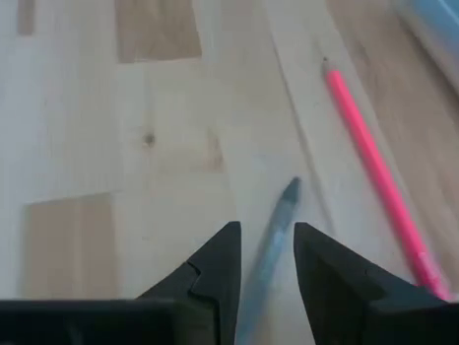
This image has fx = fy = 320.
What direction, left or right, puts the gripper in line with the pink pencil? right
As viewed from the wrist camera, by how much is the pink pencil above or below the gripper's line in centimetres? Number only. Count down as positive. 3
